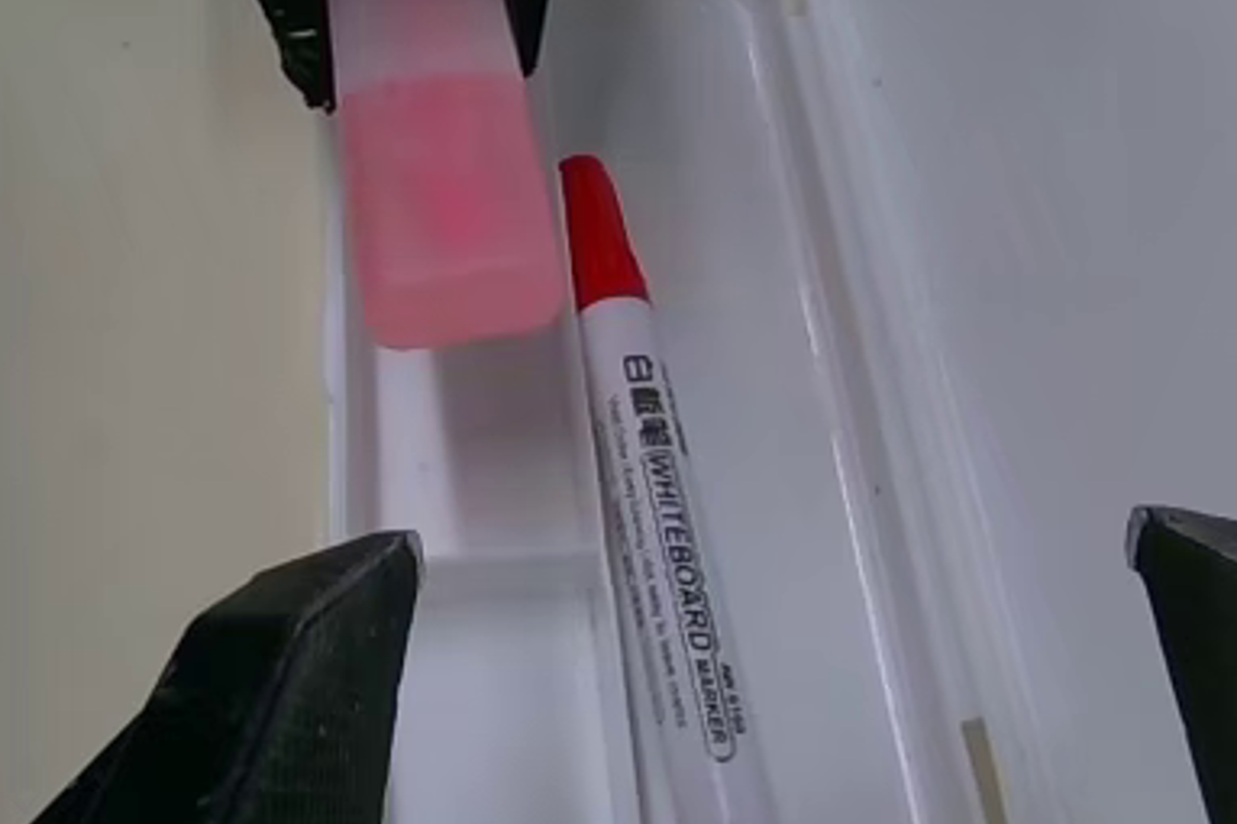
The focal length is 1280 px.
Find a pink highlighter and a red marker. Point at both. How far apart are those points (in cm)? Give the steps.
Pink highlighter: pixel (450, 205), depth ≈ 17.6 cm
Red marker: pixel (686, 673), depth ≈ 18.1 cm
Gap across the image ≈ 7.3 cm
Depth gap = 18.1 - 17.6 = 0.5 cm
Straight-line distance = sqrt(gap across the image^2 + depth gap^2) = sqrt(7.3^2 + 0.5^2) = 7.3 cm
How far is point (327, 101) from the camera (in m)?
0.193
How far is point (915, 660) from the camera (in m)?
0.194
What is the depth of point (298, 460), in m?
0.200
